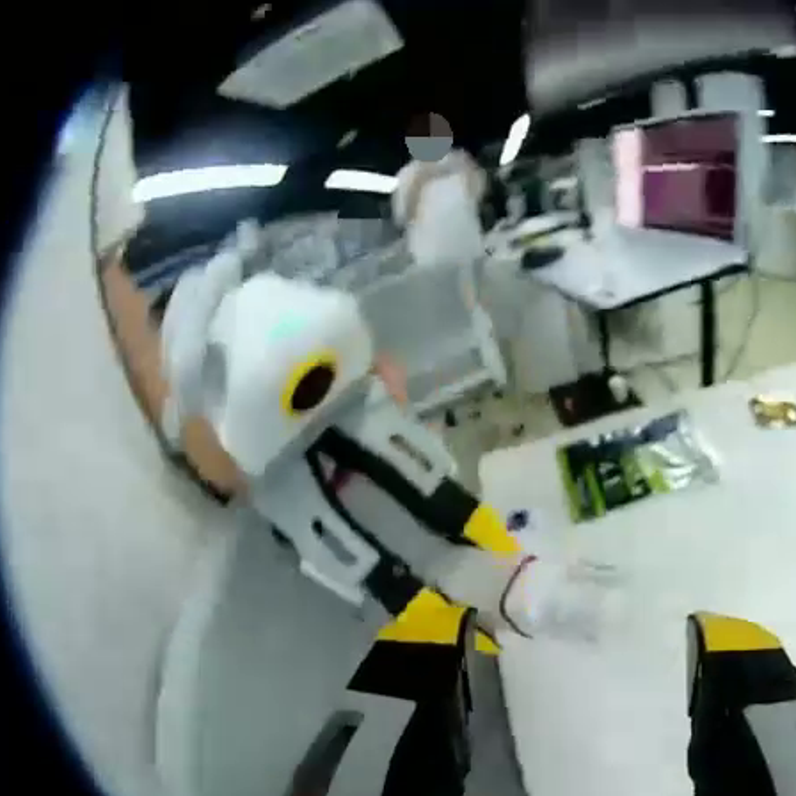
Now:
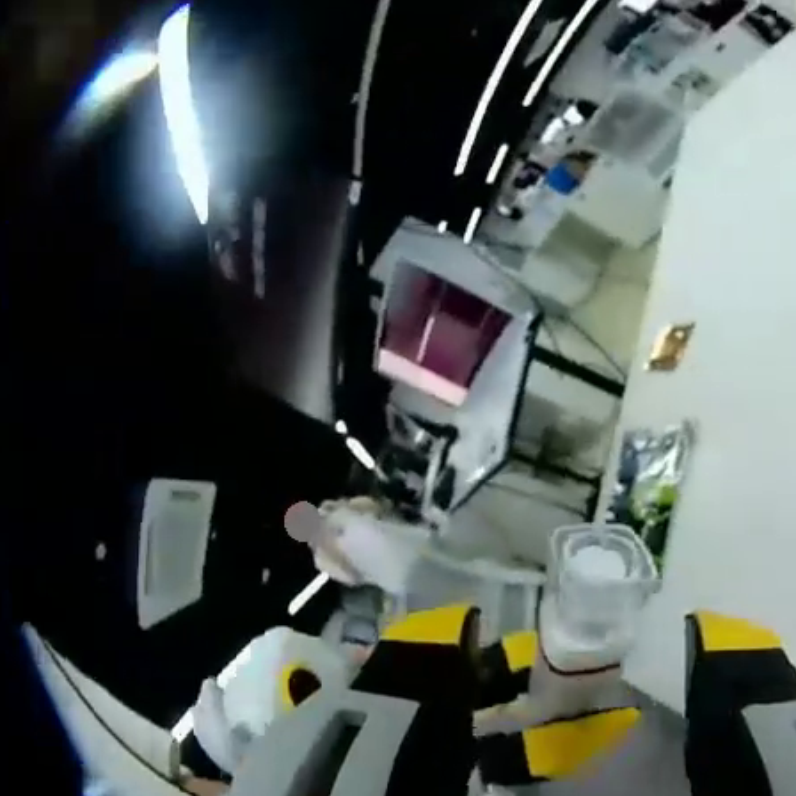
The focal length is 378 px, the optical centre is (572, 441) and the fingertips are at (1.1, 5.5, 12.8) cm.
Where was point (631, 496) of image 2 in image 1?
[636, 449]
